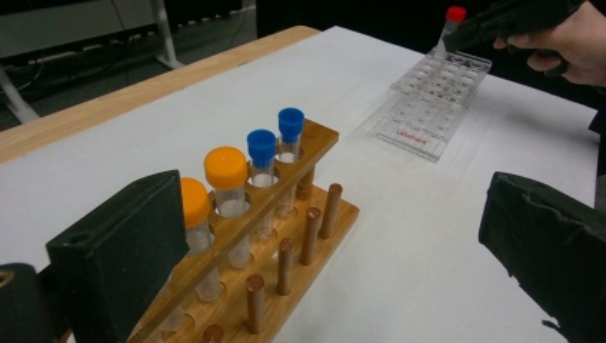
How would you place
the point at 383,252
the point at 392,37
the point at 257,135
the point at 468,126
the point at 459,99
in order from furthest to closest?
the point at 392,37 → the point at 468,126 → the point at 459,99 → the point at 383,252 → the point at 257,135

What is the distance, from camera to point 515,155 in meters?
0.38

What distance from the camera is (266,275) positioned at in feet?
0.75

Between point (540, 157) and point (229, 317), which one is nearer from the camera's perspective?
point (229, 317)

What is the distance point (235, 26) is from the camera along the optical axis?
92.19 inches

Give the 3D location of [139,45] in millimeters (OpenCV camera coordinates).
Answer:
(-1053, -818, 1982)

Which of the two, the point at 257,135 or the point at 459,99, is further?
the point at 459,99

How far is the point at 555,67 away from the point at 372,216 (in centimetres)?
31.0

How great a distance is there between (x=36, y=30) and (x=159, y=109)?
4.733 ft

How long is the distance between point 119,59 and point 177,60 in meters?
0.34

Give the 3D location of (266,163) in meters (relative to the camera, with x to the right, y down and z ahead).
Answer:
(-0.021, -0.005, 0.181)

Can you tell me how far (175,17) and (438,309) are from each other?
2450 mm

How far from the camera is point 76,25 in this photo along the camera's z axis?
56.23 inches

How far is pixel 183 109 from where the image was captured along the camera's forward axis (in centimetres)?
40.6

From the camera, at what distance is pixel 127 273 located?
0.06 metres

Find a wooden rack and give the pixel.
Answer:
(286,236)

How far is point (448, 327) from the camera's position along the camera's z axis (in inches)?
8.85

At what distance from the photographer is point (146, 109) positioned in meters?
0.40
